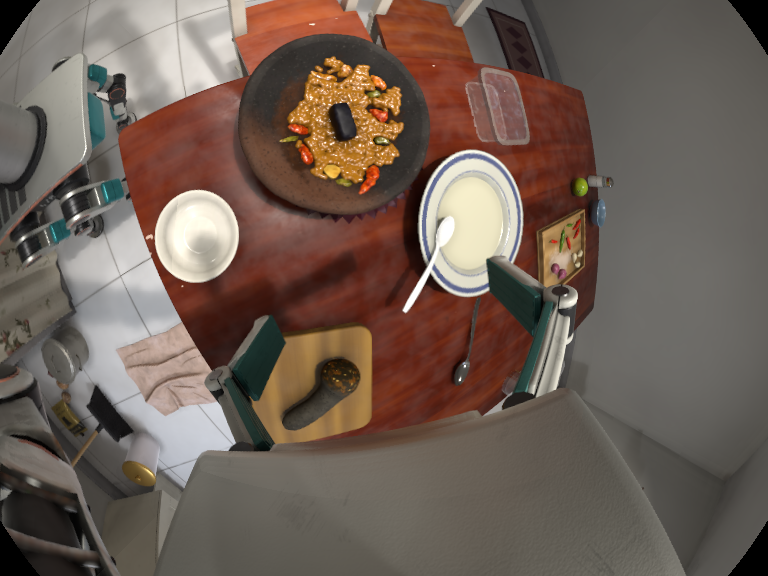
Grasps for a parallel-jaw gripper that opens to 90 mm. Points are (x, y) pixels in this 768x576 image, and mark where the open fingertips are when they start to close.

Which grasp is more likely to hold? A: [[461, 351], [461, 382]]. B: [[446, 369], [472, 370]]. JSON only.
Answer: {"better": "A", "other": "slips"}

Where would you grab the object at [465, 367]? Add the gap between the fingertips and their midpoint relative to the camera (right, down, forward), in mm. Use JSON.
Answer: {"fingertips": [[453, 386], [469, 353]], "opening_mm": 80, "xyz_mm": [160, 170, 527]}

